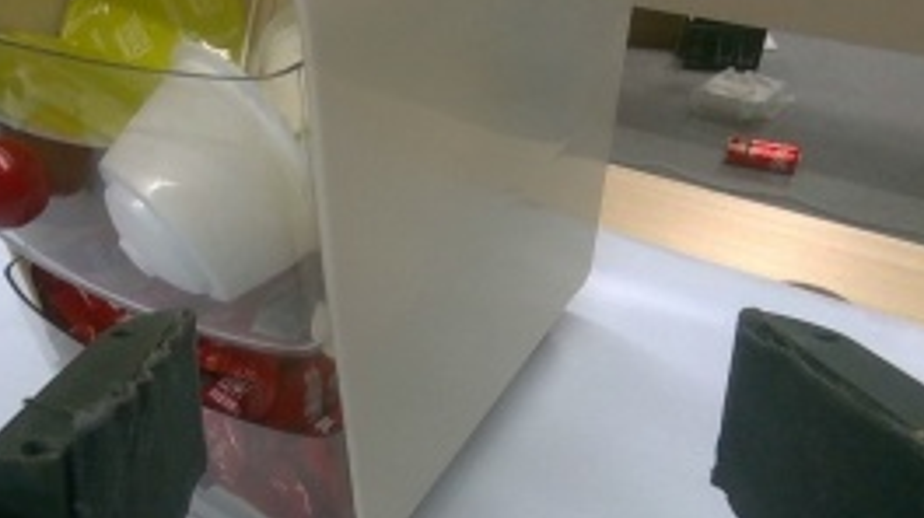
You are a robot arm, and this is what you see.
<question>Would a person carrying the cream drawer cabinet at (446,145) over to the white capsule have to move it toward the right or the left side of the photo?
Options: left | right</question>
<answer>left</answer>
<question>Can you confirm whether the white capsule is narrower than 0.057 m?
Options: No | Yes</question>
<answer>Yes</answer>
